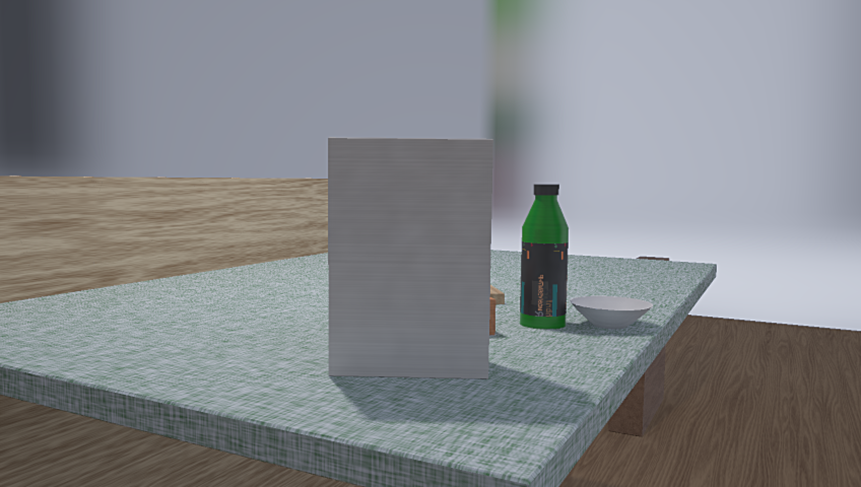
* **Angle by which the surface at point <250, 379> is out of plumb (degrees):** 90
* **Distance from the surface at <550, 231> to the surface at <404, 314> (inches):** 10.4
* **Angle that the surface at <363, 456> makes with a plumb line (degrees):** 0
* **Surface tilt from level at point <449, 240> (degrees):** 90
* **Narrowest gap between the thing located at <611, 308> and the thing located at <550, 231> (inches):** 0.2
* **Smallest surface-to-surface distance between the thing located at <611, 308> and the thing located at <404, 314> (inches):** 7.3
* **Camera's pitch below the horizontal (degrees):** 5
